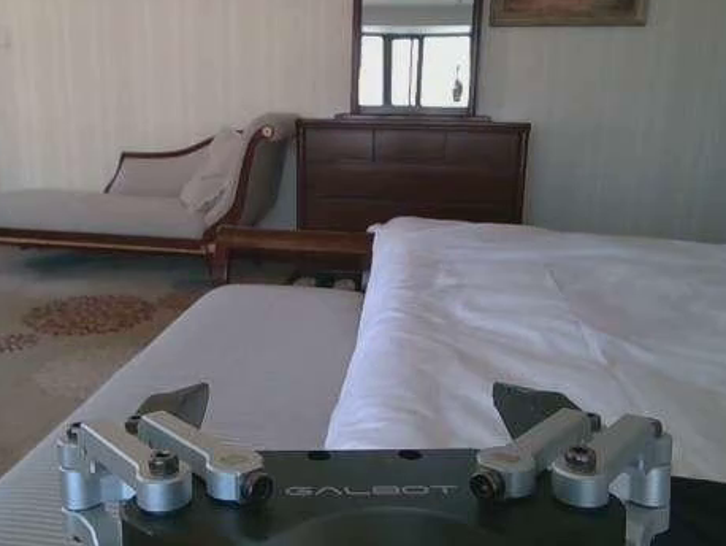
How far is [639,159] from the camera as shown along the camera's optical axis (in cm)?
352.4

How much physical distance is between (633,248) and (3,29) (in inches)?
152.04

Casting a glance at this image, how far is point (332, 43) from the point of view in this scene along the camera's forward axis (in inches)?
138.28

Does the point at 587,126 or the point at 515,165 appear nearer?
the point at 515,165

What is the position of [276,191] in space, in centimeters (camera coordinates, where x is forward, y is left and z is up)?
(358.1, 50.2, 47.4)

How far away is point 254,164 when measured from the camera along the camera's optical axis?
3.015 m

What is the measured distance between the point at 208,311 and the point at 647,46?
2959 millimetres

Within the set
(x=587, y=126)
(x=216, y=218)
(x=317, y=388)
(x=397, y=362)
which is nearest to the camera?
(x=397, y=362)

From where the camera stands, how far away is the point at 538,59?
135.43 inches

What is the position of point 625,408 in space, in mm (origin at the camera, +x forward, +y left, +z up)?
(681, -275, -142)

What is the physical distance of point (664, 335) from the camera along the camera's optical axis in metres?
0.929

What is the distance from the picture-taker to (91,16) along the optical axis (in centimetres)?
358.8

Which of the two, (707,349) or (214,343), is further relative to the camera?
(214,343)

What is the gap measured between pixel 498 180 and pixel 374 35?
1.085 m

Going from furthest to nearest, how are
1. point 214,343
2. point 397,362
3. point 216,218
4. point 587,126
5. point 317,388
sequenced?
point 587,126 > point 216,218 > point 214,343 > point 317,388 > point 397,362

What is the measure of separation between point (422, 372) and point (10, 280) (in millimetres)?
3104

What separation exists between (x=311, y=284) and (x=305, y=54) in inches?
53.75

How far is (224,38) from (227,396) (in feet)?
9.867

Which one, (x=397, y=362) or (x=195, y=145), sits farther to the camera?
(x=195, y=145)

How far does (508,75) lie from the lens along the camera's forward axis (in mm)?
3474

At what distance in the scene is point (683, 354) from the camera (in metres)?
0.859

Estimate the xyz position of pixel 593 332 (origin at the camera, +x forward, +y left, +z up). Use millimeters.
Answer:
(916, -327, -84)

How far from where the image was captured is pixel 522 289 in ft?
3.629
